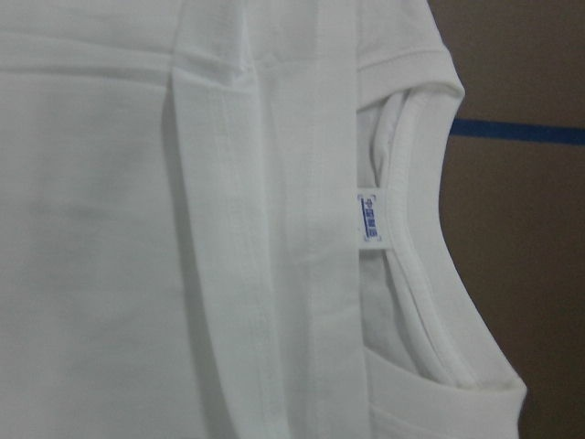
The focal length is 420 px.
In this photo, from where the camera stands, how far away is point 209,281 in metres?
0.19

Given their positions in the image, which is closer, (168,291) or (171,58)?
(168,291)

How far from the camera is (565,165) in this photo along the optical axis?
224 millimetres

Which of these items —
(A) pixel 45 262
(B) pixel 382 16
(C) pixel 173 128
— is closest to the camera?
(A) pixel 45 262

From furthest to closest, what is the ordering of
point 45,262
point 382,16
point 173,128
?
1. point 382,16
2. point 173,128
3. point 45,262

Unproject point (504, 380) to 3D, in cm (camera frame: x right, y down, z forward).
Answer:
(9.4, 7.3, 18.8)

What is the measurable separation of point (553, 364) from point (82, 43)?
0.28 metres

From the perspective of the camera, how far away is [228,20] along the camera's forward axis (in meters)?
0.23

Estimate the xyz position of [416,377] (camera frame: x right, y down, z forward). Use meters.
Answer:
(0.054, 0.071, 0.187)

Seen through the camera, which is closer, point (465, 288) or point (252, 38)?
point (465, 288)

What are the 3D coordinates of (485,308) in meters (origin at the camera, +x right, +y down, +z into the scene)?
(0.092, 0.043, 0.203)

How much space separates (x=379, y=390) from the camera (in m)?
0.18

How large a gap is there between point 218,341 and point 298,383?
0.04m

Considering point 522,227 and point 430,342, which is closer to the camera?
point 430,342

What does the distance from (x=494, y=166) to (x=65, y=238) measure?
0.21 meters

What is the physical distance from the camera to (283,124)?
213 millimetres

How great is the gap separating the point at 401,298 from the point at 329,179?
0.07m

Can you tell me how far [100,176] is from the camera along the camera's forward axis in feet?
0.65

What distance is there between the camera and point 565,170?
223 millimetres

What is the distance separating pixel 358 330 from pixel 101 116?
0.16 metres

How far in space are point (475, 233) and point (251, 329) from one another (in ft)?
0.40

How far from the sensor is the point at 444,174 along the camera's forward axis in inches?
8.66

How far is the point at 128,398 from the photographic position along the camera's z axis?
0.575 feet
